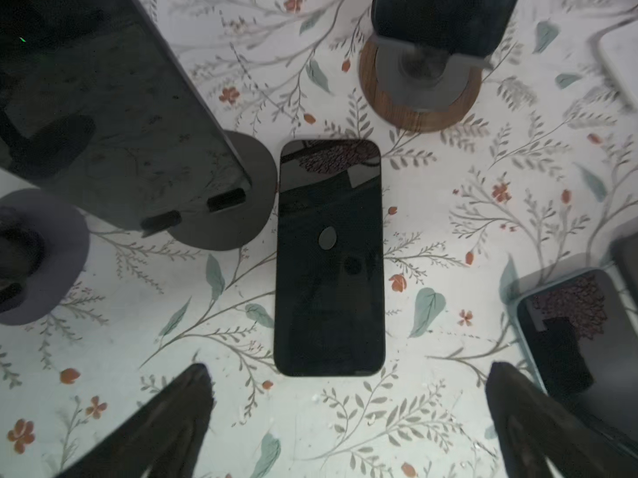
[request] What distance lies between the phone at (330, 262) and the tips of the gripper? Tell me briefly.
[reply] Distance from the fingertips to the phone at (330, 262): 11.0 centimetres.
